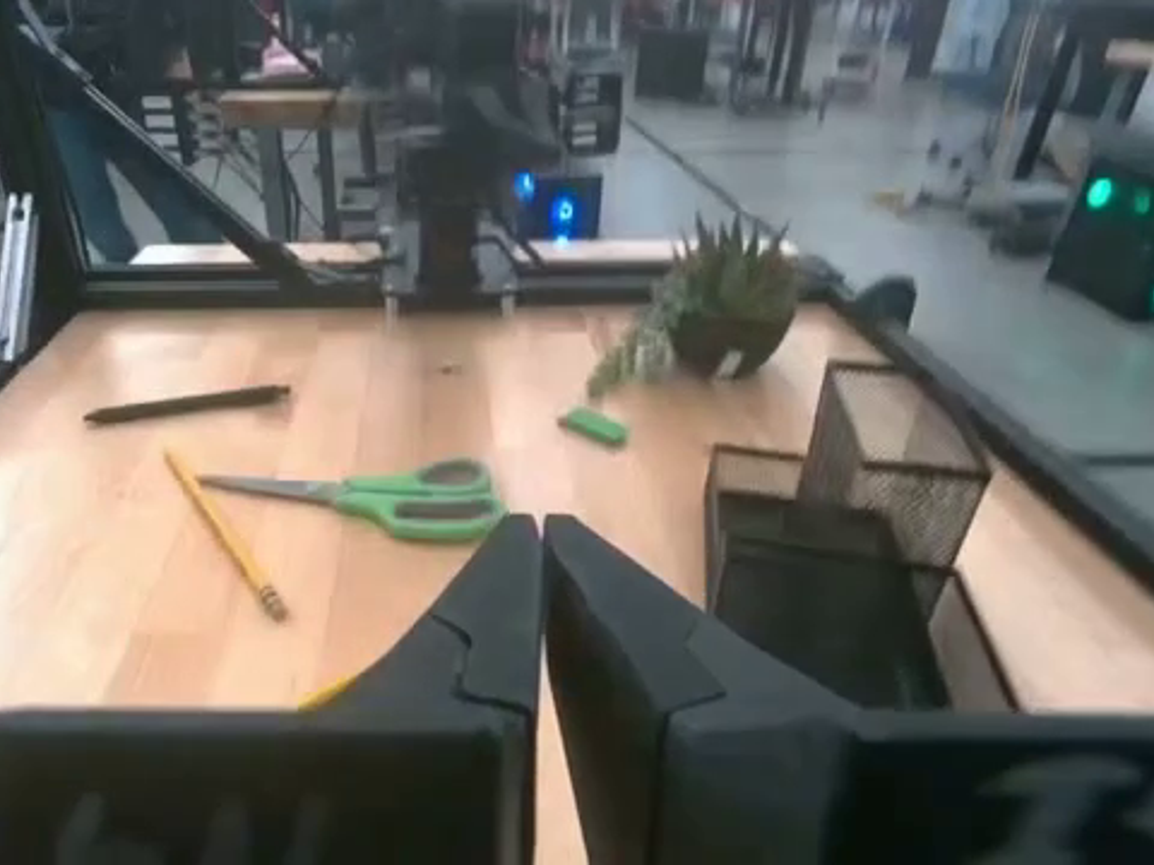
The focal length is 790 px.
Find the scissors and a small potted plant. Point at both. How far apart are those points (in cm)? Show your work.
Scissors: pixel (436, 503), depth ≈ 46.2 cm
Small potted plant: pixel (708, 327), depth ≈ 57.8 cm
Offset in the image plane ≈ 22.8 cm
Depth offset = 57.8 - 46.2 = 11.6 cm
Total distance = √(offset in the image plane² + depth offset²) = √(22.8² + 11.6²) = 25.6 cm
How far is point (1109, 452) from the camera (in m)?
1.933
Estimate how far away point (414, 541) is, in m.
0.443
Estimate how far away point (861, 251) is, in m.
3.243
